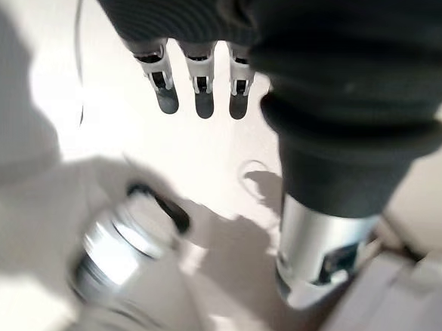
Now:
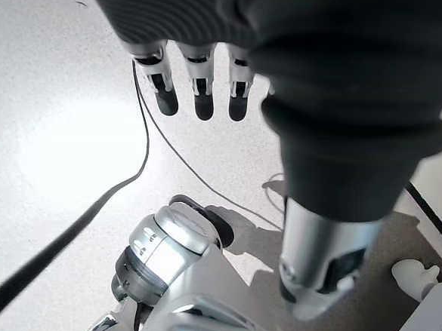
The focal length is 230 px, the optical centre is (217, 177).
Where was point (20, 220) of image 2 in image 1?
out of view
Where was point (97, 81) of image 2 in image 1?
[40, 65]
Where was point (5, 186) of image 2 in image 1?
out of view
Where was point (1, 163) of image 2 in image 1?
out of view
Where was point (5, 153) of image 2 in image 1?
out of view
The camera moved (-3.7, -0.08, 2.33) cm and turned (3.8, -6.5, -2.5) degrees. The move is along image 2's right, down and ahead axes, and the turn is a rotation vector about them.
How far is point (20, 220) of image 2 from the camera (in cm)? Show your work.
In image 1: out of view, so can't triangulate
Estimated depth ≈ 55.2 cm
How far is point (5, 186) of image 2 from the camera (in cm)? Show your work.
In image 1: out of view, so can't triangulate
Estimated depth ≈ 55.4 cm
